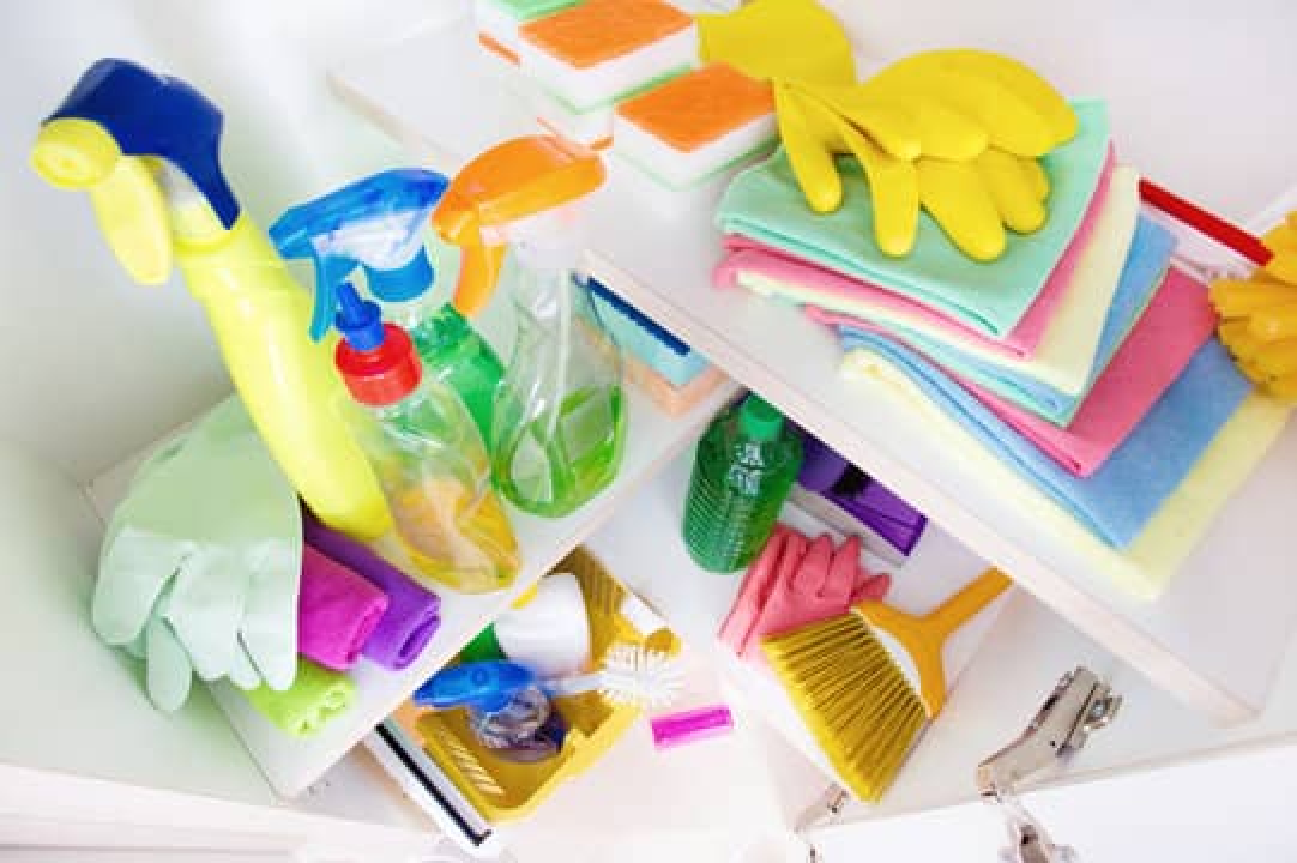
What's the distance to the yellow spray bottle near (214, 262) from the camera position in millimeters? Just the number.
474
width of the clear spray bottle near (547, 320) in millimeters? Just the number.
79
What would a ruler say the stacked towel pile near (1034, 348) is, lengthwise in millimeters? Just the number.
277
Depth-wise, which is further back, the clear spray bottle near (547, 320) or the blue folded towel near (1127, 463)?
clear spray bottle
The yellow spray bottle near (214, 262): how long in millimeters? Just the number.
239
